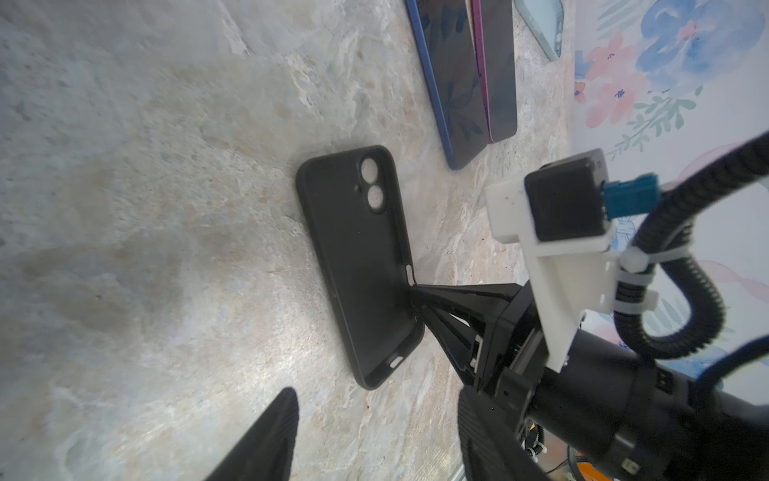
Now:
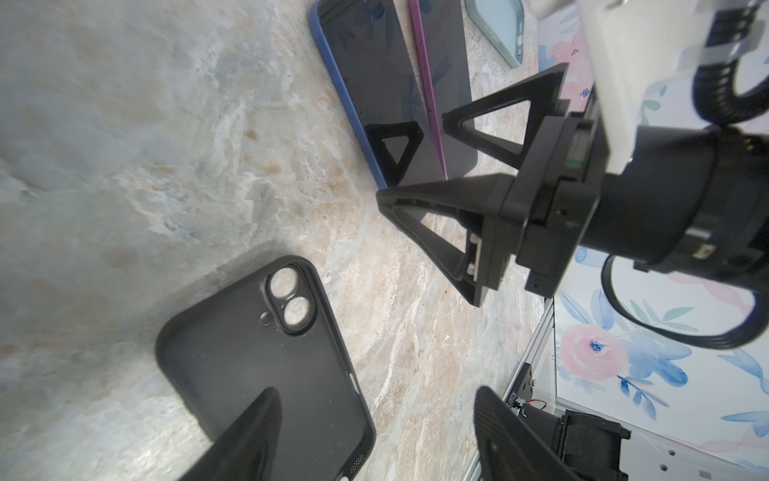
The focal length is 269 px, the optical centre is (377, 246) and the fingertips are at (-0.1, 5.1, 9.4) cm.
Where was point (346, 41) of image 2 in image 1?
[422, 3]
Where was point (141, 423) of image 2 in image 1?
[279, 231]
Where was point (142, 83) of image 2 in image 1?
[305, 1]
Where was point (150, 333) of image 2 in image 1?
[291, 170]
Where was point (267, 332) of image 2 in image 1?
[356, 202]
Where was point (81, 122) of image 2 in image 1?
[275, 17]
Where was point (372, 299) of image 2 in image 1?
[425, 216]
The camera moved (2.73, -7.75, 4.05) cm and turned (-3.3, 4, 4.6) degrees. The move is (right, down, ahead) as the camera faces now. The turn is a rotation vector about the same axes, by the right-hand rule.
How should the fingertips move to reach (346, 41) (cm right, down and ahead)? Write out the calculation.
Same point in image 1: (422, 3)
Lens distortion: small, but non-square pixels can throw off triangulation
Estimated depth ≈ 15.5 cm
Right of the camera ≈ -1.8 cm
Down from the camera ≈ -11.1 cm
From the fingertips = (right, down, depth) - fingertips = (-1.8, -11.1, 15.5) - (-0.1, 5.1, 9.4) = (-1.7, -16.2, 6.1) cm
Between the fingers? no
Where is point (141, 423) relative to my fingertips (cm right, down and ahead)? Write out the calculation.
Same point in image 1: (279, 231)
Lens distortion: small
Corrected for the turn = (279, 231) rotated by (3.3, -4, -4.6) degrees = (255, 224)
Shift in y = 224 - 423 = -199 px
Pixels from centre = 224 - 246 = -22 px
Depth = (focal length × move down - pixels from centre × move ahead) / shift = (269 × (-7.75) - (-22) × 4.05) / (-199) = (-2084.75 - (-89.1)) / (-199) = -1995.65 / (-199) = 10.0 cm
Right of the camera ≈ -8.8 cm
Down from the camera ≈ 6.1 cm
From the fingertips = (right, down, depth) - fingertips = (-8.8, 6.1, 10.0) - (-0.1, 5.1, 9.4) = (-8.7, 1.0, 0.6) cm
Between the fingers? no
